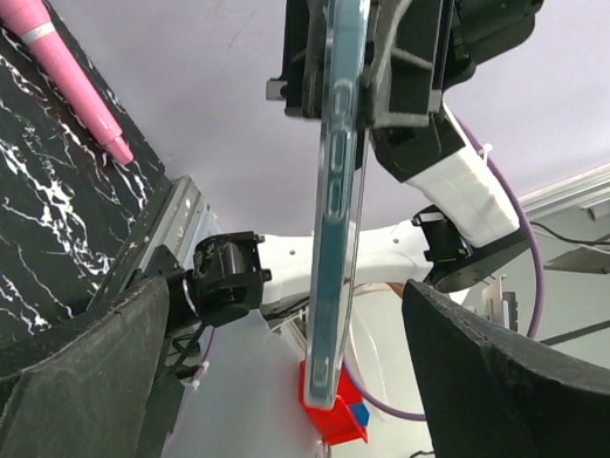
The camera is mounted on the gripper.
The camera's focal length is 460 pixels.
farther from lens, the case located at column 336, row 185 or point column 2, row 189: Point column 2, row 189
farther from lens, point column 582, row 347 or point column 281, row 261: Point column 582, row 347
farther from lens, point column 213, row 63 or point column 282, row 252: Point column 213, row 63
